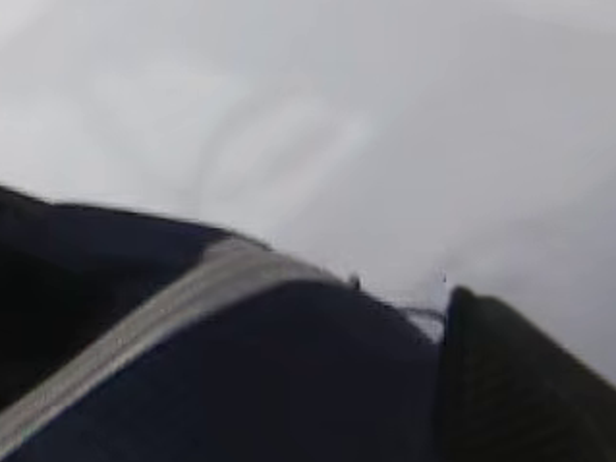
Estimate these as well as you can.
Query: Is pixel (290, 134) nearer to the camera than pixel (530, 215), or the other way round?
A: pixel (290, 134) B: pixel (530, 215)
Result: B
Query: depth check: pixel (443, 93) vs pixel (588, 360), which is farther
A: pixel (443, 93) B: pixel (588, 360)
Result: A
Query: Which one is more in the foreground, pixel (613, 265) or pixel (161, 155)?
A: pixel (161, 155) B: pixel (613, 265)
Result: B
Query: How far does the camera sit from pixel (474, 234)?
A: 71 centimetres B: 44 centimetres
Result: B
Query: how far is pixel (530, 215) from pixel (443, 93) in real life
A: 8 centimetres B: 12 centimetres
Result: A
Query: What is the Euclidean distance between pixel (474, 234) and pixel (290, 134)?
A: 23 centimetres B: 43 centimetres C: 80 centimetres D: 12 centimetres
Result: D
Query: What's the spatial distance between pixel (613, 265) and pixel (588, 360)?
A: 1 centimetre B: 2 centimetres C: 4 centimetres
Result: C
